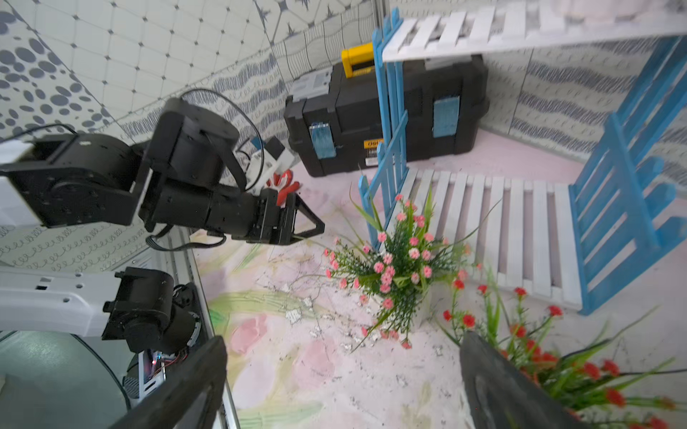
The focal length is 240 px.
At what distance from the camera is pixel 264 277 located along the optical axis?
46.4cm

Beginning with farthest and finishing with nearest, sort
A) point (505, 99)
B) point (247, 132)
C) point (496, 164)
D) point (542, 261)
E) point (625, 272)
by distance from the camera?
point (247, 132) > point (505, 99) > point (496, 164) > point (542, 261) > point (625, 272)

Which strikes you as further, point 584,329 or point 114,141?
point 584,329

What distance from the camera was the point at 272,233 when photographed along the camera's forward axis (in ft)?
1.003

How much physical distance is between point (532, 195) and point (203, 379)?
51.3cm

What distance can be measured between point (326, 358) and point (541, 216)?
0.396m

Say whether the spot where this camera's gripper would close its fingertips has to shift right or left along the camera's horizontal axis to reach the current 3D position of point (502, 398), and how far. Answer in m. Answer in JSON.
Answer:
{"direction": "right", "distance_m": 0.049}

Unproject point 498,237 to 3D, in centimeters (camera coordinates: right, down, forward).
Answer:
(25.2, 4.1, 38.2)

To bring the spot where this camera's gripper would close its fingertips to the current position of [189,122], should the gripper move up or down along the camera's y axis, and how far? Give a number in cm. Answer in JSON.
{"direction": "up", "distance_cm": 12.6}

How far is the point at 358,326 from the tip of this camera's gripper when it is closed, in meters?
0.297

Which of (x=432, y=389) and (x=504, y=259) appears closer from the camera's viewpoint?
(x=432, y=389)

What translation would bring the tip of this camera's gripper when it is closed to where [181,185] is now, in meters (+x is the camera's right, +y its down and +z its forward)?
(-0.167, -0.075, 0.156)

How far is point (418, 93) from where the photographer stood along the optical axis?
1.467 feet

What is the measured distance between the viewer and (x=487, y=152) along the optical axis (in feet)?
1.734

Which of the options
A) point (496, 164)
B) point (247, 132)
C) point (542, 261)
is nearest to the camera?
point (542, 261)

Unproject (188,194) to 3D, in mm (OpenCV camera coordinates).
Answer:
(-162, -15, 255)

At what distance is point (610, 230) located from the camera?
0.299 metres

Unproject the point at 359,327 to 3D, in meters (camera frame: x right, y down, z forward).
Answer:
(0.029, 0.167, 0.366)

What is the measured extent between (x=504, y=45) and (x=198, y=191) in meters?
0.347

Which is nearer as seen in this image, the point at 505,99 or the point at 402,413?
the point at 402,413

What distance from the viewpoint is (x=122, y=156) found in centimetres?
24.1

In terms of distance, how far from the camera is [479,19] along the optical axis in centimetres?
26.4

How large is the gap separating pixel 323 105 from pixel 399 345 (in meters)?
0.415

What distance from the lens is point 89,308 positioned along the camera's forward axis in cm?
28.6

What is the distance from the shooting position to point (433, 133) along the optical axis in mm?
496

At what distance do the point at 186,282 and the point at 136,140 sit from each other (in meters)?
0.293

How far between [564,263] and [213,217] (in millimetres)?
466
